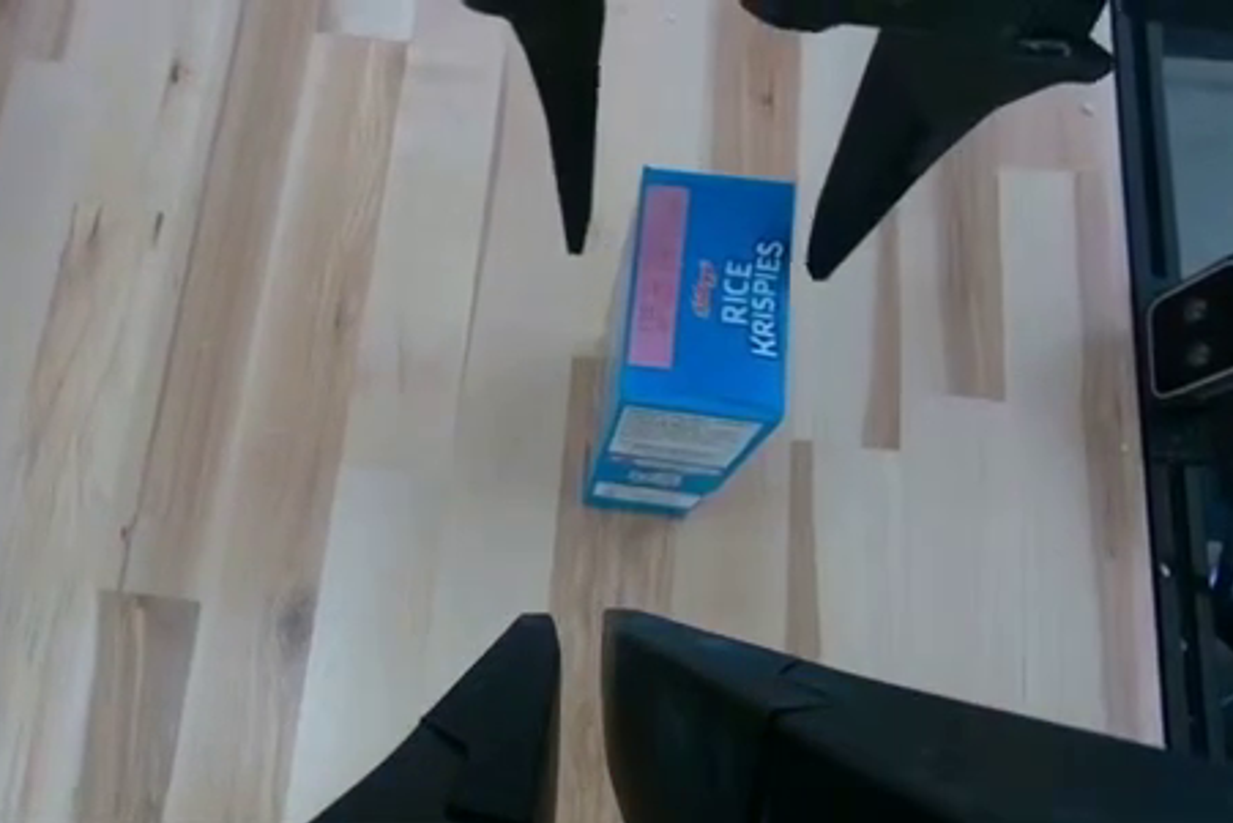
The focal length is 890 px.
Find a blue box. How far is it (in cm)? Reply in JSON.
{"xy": [693, 406], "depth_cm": 23.3}
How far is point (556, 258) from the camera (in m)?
0.375
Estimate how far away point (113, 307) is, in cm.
36.8
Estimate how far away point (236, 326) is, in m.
0.367
